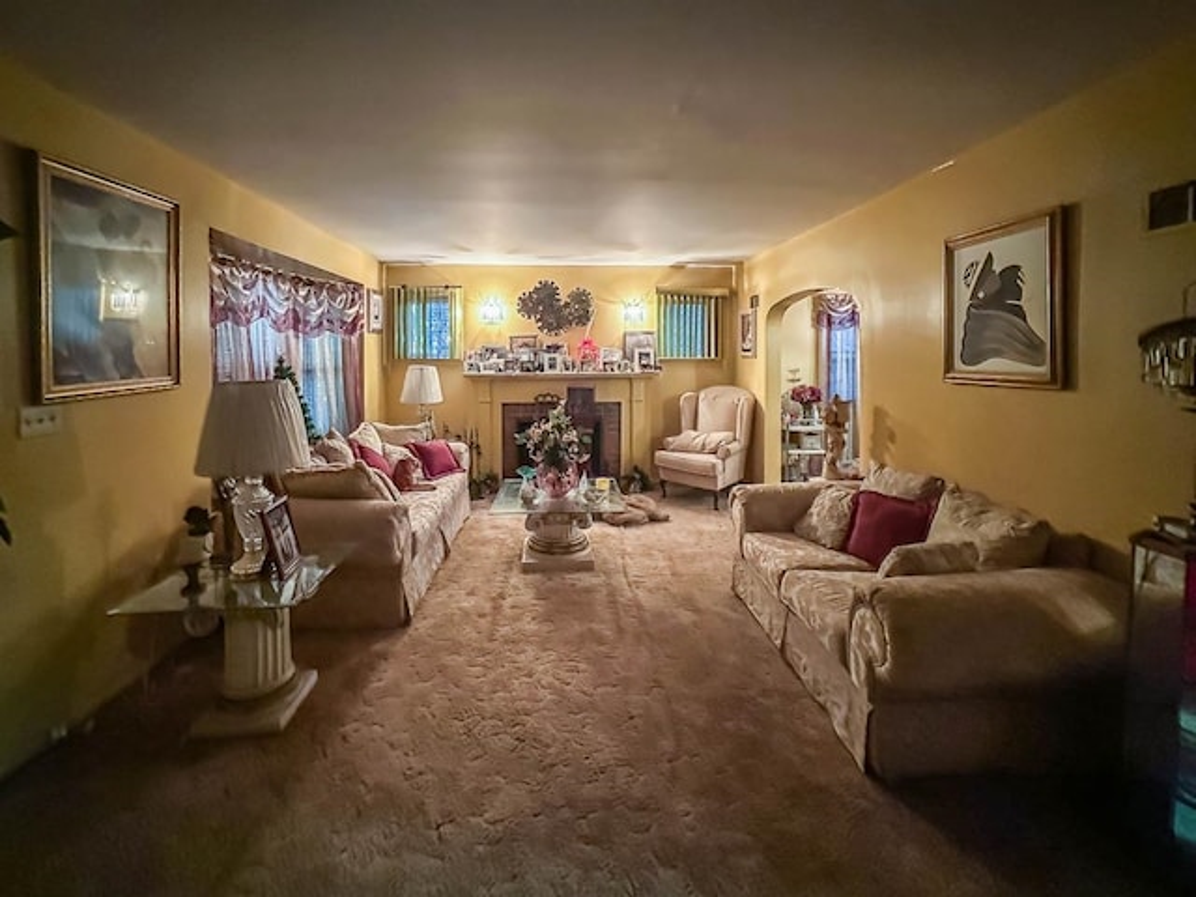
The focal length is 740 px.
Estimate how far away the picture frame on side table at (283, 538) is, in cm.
298.8
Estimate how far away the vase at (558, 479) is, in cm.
503.5
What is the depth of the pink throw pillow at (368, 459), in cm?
534.4
